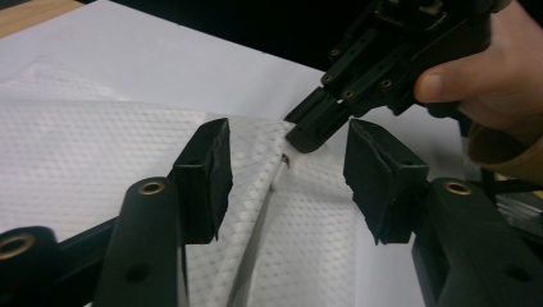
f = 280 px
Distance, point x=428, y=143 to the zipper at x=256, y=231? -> approx. 8.5 in
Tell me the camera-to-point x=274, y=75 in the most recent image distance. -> approx. 12.9 in
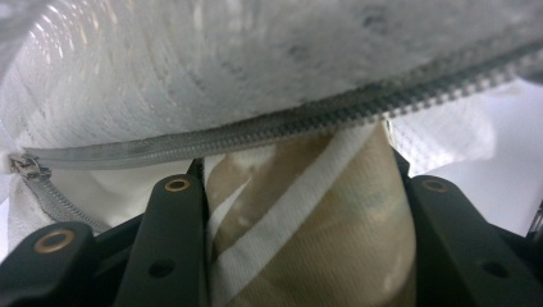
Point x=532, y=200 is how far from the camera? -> approx. 9.4 in
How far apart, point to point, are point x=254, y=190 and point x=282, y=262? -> approx. 0.7 in
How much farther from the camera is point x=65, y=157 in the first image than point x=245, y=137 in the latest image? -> 5.4 in
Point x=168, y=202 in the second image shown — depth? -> approx. 2.8 in
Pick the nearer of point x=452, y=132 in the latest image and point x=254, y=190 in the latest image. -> point x=254, y=190 in the latest image
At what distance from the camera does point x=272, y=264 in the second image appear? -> approx. 2.4 in
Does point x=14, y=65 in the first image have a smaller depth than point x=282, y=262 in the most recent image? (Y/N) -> N
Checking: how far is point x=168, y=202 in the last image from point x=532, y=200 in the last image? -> approx. 12.0 in
